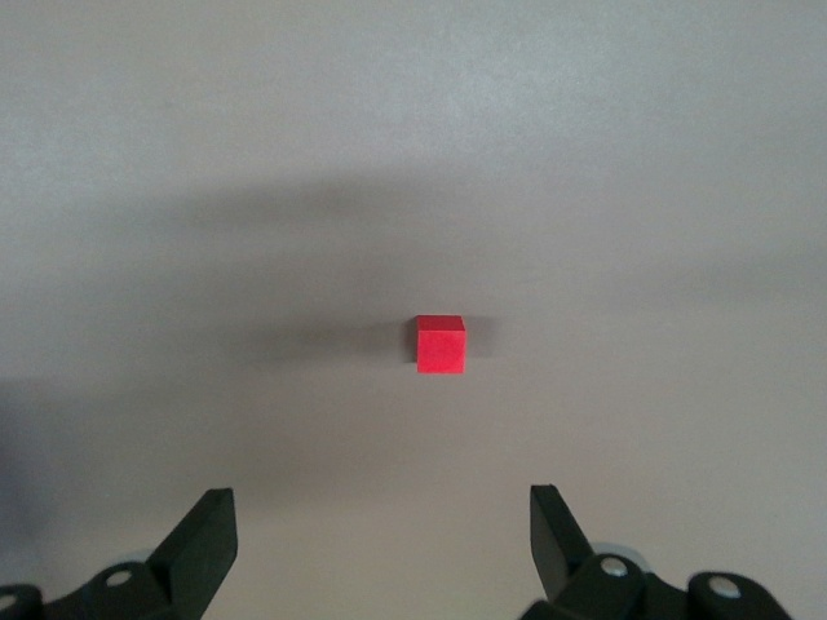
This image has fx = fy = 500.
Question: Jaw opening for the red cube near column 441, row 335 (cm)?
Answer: 3.6 centimeters

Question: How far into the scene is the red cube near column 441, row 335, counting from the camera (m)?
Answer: 0.370 meters

